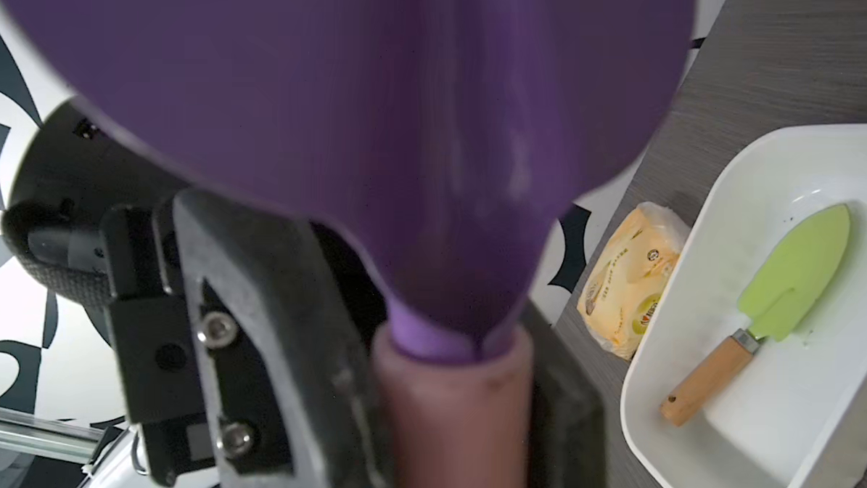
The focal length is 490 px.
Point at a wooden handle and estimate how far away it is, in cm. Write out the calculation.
Location: (705, 380)
Endpoints: (668, 419), (742, 345)
Size in pixels = √((742 - 668)² + (419 - 345)²) = 105 px
Real size ≈ 7.7 cm
Depth = focal length × real size / size in pixels = 490 × 7.7 / 105 = 35.9 cm
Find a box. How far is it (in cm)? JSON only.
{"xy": [792, 411], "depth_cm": 34.5}
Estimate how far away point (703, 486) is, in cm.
34.7
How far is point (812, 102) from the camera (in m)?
0.400
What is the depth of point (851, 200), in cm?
34.4
